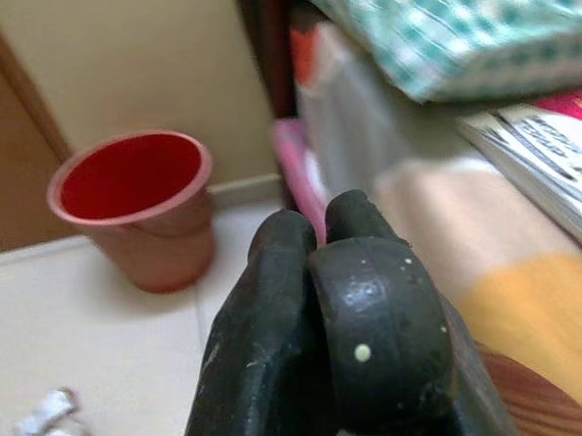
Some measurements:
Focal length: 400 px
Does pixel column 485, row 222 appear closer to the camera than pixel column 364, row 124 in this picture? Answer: yes
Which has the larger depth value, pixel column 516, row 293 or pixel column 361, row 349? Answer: pixel column 516, row 293
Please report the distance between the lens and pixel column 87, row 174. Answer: approximately 841 mm
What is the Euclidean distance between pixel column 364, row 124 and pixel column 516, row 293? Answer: approximately 234 mm
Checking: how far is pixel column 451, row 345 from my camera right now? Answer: approximately 71 mm
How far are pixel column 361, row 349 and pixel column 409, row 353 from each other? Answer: approximately 8 mm
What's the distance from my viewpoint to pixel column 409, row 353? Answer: approximately 68 mm
